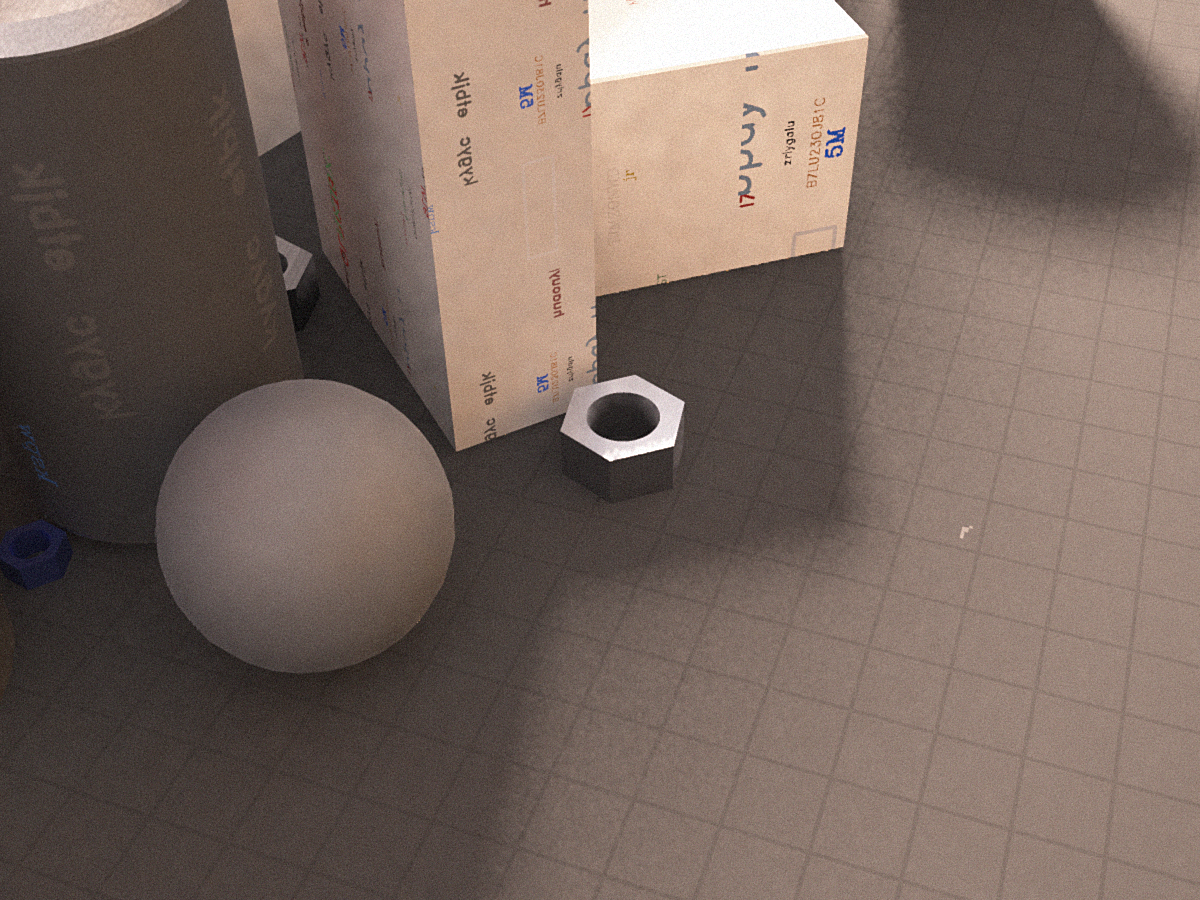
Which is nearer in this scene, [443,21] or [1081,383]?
[443,21]

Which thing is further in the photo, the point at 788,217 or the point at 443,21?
the point at 788,217

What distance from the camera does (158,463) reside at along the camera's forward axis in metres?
0.29

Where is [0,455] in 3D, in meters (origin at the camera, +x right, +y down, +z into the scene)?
(-0.141, 0.001, 0.336)

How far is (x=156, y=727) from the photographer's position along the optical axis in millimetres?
278

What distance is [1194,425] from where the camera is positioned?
0.34m

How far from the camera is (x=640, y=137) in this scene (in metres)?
0.35

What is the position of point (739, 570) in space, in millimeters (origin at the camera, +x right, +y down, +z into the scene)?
(30, 26, 306)

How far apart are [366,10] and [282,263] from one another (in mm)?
107

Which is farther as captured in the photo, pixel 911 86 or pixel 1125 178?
pixel 911 86

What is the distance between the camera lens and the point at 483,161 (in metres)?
0.29

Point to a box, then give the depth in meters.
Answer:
[719, 134], 0.354 meters

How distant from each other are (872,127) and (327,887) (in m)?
0.29

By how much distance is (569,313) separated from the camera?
323 mm

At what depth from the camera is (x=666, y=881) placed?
9.94 inches

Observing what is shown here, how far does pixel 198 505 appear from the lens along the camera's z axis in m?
0.25

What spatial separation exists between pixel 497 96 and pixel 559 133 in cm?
1.8

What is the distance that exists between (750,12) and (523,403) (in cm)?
11.5
